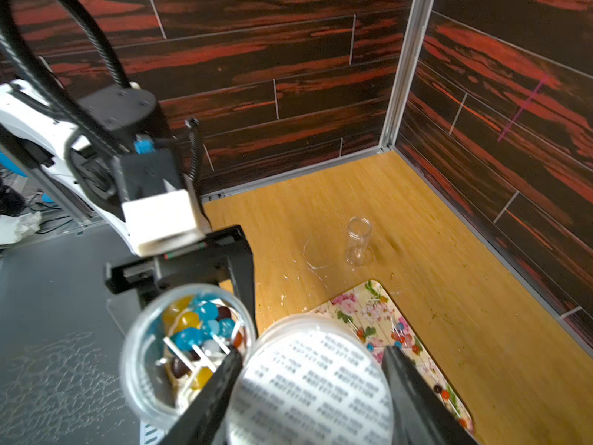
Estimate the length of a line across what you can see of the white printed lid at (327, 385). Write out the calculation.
Physical size ≈ 4.7 cm
Endpoints: (235, 385), (387, 385)
Size in pixels = 387 − 235 = 152 px
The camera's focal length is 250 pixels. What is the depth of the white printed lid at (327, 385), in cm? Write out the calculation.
Distance from the camera = focal length × physical size / size in pixels = 250 × 4.7 / 152 = 7.7 cm
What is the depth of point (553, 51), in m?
0.438
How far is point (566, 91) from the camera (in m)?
0.435
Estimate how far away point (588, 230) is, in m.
0.462
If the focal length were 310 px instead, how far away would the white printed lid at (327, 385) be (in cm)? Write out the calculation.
Distance from the camera = focal length × physical size / size in pixels = 310 × 4.7 / 152 = 9.6 cm
